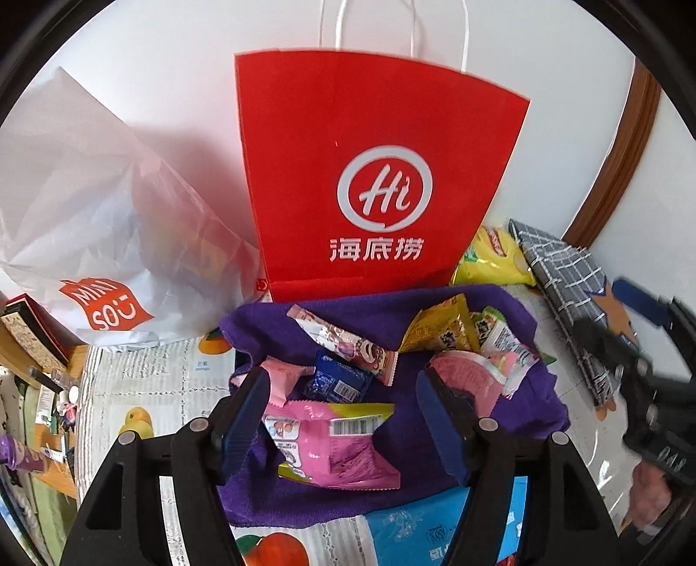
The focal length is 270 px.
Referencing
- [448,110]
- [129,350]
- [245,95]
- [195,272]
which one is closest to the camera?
[245,95]

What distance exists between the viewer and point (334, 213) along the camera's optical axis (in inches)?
8.68

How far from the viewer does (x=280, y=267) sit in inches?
10.26

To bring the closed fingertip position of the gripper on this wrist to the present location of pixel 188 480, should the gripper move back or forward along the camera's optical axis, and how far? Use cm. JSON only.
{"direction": "back", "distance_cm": 8.1}

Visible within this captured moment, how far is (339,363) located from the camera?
253 millimetres

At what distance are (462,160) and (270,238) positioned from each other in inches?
7.16

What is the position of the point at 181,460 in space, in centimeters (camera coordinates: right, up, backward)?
(-4.5, -4.4, -5.5)

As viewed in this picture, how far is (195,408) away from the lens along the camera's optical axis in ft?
0.749

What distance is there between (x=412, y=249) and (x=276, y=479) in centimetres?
25.4

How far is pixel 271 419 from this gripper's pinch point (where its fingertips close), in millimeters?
95

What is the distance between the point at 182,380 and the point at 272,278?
0.497 ft

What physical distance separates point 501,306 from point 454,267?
0.281 feet

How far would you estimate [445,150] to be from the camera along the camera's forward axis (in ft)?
0.588

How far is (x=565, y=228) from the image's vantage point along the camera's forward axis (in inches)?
18.21

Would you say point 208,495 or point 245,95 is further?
point 245,95

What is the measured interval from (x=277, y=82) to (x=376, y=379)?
26.9 cm

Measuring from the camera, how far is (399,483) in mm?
184

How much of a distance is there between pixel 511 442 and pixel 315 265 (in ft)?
0.765

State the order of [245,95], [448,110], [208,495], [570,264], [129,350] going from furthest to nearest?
[570,264], [129,350], [448,110], [245,95], [208,495]

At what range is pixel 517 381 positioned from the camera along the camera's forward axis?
0.818ft

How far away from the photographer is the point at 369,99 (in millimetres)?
143

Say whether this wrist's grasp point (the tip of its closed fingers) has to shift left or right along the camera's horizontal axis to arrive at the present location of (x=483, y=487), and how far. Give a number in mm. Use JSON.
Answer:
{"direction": "right", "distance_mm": 36}

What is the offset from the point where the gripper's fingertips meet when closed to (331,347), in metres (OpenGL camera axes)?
(-0.010, -0.008, -0.120)

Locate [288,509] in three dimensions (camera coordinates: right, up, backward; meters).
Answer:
(-0.042, -0.160, -0.158)

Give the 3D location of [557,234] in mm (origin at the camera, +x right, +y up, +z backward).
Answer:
(518, 164, -476)

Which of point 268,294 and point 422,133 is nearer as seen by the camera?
point 422,133

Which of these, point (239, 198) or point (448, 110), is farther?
point (239, 198)
